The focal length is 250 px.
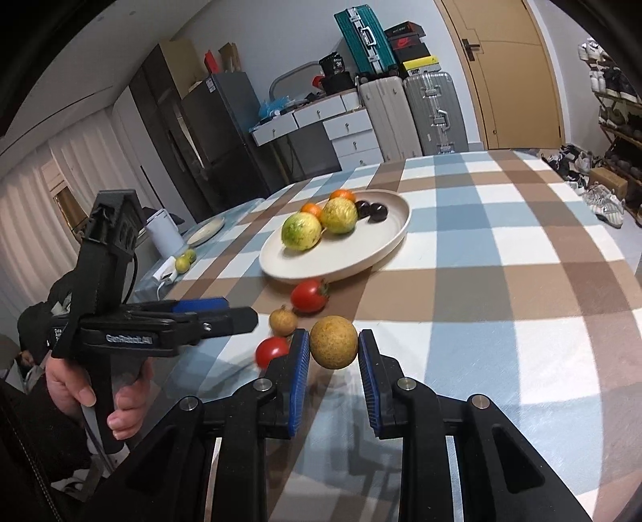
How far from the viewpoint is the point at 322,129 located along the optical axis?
1998 millimetres

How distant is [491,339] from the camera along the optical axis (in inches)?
5.55

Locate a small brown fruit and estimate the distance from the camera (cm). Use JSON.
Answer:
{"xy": [283, 320], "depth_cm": 20.5}

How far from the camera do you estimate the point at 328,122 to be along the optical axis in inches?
61.80

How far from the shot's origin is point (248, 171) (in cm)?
200.8

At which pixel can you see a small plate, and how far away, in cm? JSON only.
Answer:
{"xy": [207, 233], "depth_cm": 92.6}

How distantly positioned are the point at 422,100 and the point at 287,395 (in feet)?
5.930

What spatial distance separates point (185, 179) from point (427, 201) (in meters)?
2.920

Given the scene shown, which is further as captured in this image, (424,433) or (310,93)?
(310,93)

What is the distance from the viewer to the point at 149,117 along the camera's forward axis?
70.68 inches

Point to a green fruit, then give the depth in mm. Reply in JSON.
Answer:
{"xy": [185, 261], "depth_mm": 716}

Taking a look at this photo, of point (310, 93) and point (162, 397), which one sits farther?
point (310, 93)

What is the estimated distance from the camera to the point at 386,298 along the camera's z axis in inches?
8.26

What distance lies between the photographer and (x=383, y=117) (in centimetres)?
143.5

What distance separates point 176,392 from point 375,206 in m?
0.326

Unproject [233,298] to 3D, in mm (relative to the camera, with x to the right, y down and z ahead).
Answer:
(-128, 28, 302)

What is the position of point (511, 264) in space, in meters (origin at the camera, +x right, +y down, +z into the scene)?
(0.163, -0.012, 0.180)

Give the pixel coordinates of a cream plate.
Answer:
(401, 225)

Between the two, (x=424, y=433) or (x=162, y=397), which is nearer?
(x=424, y=433)

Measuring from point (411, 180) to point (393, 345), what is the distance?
1.097 feet

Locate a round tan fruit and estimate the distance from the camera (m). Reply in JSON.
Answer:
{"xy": [333, 341], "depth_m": 0.116}

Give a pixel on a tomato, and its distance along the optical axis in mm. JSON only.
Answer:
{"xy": [308, 296], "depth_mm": 214}

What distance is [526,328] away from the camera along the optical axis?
0.435ft
